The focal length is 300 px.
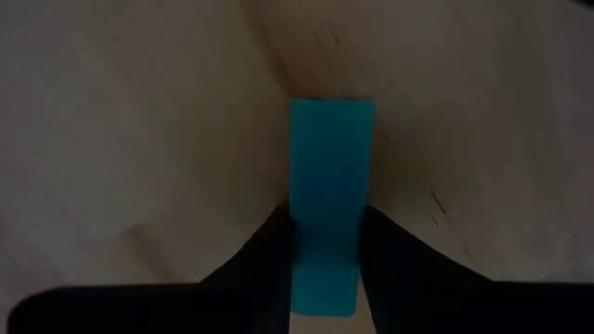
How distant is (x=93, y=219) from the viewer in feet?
0.352

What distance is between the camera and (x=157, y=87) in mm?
93

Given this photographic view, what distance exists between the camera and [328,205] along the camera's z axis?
9.5cm

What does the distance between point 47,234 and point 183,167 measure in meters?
0.060

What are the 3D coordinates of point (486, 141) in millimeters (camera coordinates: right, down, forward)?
(61, -9, 97)

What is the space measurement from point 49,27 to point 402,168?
117 mm

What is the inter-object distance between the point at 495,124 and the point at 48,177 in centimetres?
15.1

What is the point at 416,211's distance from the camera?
105 millimetres

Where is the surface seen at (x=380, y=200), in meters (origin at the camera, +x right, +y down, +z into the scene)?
(0.028, 0.011, 0.104)

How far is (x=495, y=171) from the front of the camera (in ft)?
0.328

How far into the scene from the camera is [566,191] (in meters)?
0.102

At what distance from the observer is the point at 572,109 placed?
0.307 feet

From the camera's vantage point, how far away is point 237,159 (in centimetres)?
10.0

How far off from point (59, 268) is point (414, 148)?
0.138 metres

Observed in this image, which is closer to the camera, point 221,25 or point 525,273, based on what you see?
point 221,25

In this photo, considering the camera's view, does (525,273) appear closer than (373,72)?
No

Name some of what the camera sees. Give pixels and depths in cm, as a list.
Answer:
- cyan block (330, 176): 9.3 cm
